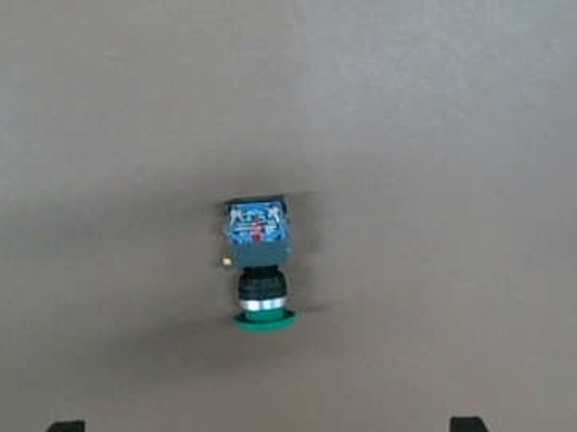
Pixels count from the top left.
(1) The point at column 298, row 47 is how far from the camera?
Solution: Looks like 36.5 cm.
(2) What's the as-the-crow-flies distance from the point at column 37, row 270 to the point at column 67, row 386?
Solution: I get 8.0 cm.
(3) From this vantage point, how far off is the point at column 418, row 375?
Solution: 39.5 cm from the camera.
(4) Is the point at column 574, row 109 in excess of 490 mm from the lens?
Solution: No
